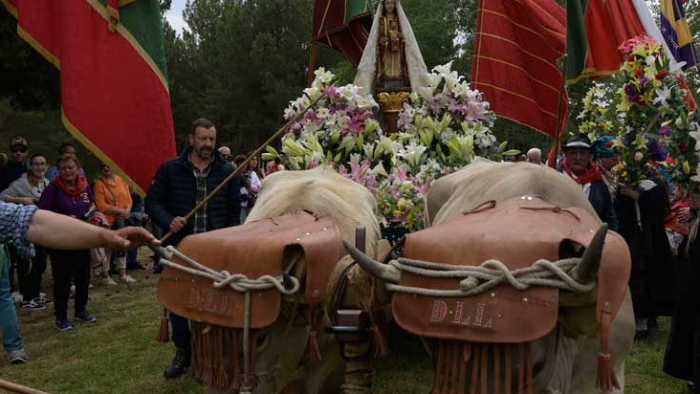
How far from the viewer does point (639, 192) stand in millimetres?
7274

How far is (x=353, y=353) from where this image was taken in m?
3.46

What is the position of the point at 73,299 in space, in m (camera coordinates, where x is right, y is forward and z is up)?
(-4.19, 10.94, -1.55)

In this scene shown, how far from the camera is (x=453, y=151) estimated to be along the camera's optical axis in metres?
5.98

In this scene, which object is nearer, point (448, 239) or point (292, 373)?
point (448, 239)

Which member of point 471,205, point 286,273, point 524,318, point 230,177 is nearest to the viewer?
point 524,318

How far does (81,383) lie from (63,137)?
13024 mm

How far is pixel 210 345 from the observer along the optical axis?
318 centimetres

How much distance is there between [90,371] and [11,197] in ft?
9.50

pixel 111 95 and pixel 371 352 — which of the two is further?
pixel 111 95

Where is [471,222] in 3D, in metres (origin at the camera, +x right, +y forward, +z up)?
(0.54, 3.08, -0.11)

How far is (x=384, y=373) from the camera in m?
6.54

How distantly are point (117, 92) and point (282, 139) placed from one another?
154cm

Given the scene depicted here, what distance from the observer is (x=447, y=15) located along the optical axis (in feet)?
115

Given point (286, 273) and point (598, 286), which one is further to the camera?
point (286, 273)

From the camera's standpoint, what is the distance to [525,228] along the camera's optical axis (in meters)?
2.85

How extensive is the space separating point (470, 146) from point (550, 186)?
2258 millimetres

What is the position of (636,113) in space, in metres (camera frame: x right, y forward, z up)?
(2.57, 6.11, 0.75)

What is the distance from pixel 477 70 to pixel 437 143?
2692mm

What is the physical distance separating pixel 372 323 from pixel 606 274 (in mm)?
1166

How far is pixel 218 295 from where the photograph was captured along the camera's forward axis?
312 centimetres

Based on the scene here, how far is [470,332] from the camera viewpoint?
8.29ft

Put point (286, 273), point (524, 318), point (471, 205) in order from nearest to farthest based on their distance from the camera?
point (524, 318) → point (286, 273) → point (471, 205)
